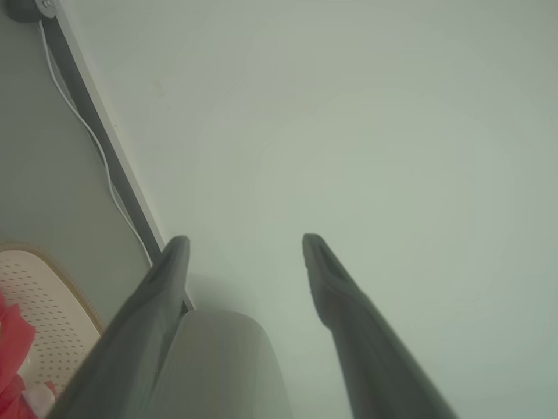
### 7.6 inches — is the basket at <47, 303> closer than that to the camera?
No.

### Let me check the distance from point <446, 342> to the basket at <47, 303>.
41.1 inches.

### Seen from the camera, which is farther off, point <446, 342> or point <524, 290>?
Point <446, 342>.

